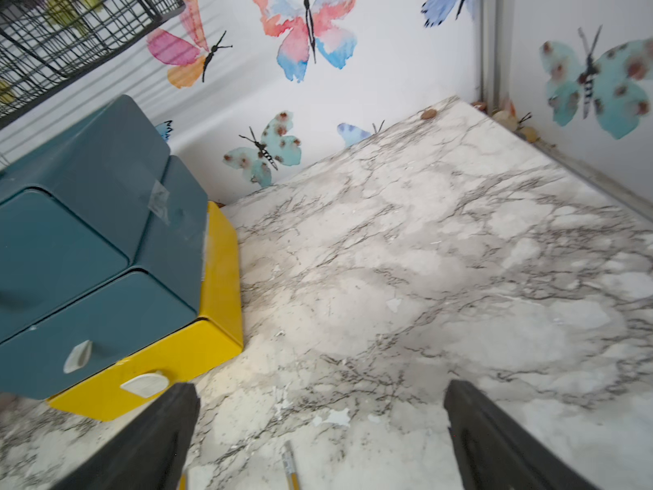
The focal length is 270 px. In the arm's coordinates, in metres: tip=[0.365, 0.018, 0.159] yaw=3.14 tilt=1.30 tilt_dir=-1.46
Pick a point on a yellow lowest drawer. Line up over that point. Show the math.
Yellow lowest drawer: pixel (209, 342)
Where the gripper would land: (396, 480)
Error right in the picture ≈ -0.155 m
Error up in the picture ≈ 0.102 m
Picture right, in the arm's axes = (cos(yaw), sin(yaw)) = (cos(3.14), sin(3.14)) = (-1.000, 0.002)
Picture up, in the arm's axes = (-sin(yaw), cos(yaw)) = (-0.002, -1.000)
Move = error right × picture right + error up × picture up = -0.155 × (-1.000, 0.002) + 0.102 × (-0.002, -1.000) = (0.155, -0.102) m
Target = tip + move = (0.365, 0.018) + (0.155, -0.102) = (0.520, -0.084) m
Distance to move = √(0.155² + (-0.102)²) = 0.186 m
Lined up to begin with (within 0.02 m)? 0.186 ≥ 0.02, so no
